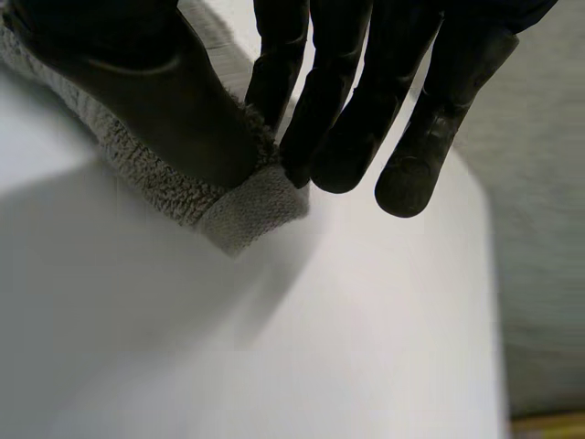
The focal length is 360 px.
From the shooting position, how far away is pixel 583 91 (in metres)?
0.55

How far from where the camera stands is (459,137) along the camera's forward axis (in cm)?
65.4

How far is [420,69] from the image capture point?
0.63 meters
